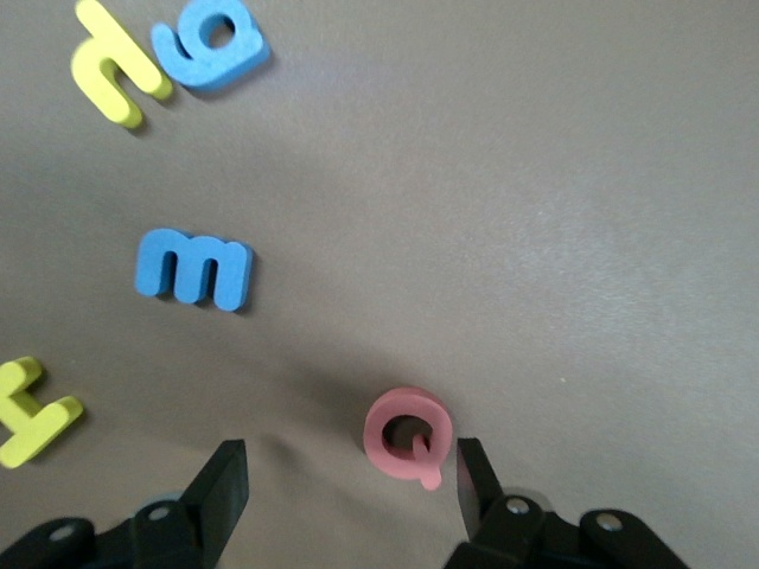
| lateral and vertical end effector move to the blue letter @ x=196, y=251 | 5.2 cm left and 7.2 cm up |
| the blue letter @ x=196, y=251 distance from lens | 15.5 cm |
